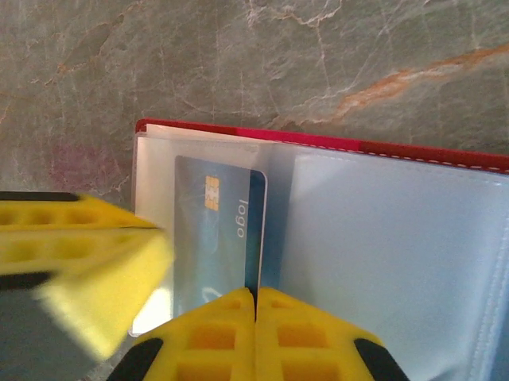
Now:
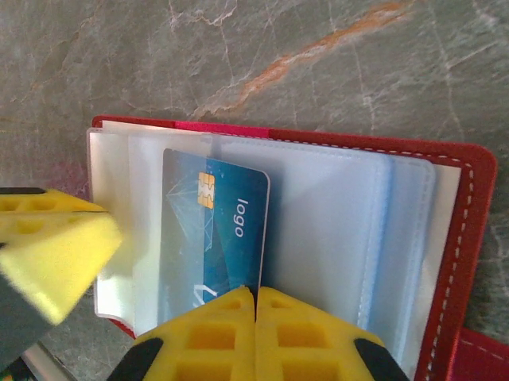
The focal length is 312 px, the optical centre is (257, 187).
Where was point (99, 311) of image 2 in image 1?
[138, 324]
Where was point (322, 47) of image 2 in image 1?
[457, 66]
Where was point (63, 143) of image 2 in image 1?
[95, 135]
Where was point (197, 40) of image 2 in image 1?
[283, 40]
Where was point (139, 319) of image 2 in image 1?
hidden
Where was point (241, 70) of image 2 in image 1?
[341, 80]
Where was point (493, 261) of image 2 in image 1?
out of view
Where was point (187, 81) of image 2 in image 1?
[265, 85]
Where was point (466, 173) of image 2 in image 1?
out of view
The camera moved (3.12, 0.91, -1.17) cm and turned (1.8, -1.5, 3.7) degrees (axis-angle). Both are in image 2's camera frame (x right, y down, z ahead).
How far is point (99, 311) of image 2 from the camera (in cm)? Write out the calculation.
Same point in image 1: (138, 324)
Lens distortion: small
With the camera's turn undone = (138, 324) rotated by (-1.8, 1.5, -3.7) degrees = (155, 342)
Parallax in x = 155 - 99 = 56 px
Pixels from centre = 155 - 257 = -102 px
Depth = (focal length * move right - pixels from centre * move ahead) / parallax = (312 * 3.12 - (-102) * (-1.17)) / 56 = (973.44 - 119.34) / 56 = 854.1 / 56 = 15.3 cm
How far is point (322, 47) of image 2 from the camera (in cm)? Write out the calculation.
Same point in image 1: (457, 66)
Lens distortion: small
With the camera's turn undone = (457, 66) rotated by (-1.8, 1.5, -3.7) degrees = (458, 62)
Parallax in x = 458 - 322 = 136 px
Pixels from centre = 458 - 257 = 201 px
Depth = (focal length * move right - pixels from centre * move ahead) / parallax = (312 * 3.12 - 201 * (-1.17)) / 136 = (973.44 - (-235.17)) / 136 = 1208.61 / 136 = 8.9 cm
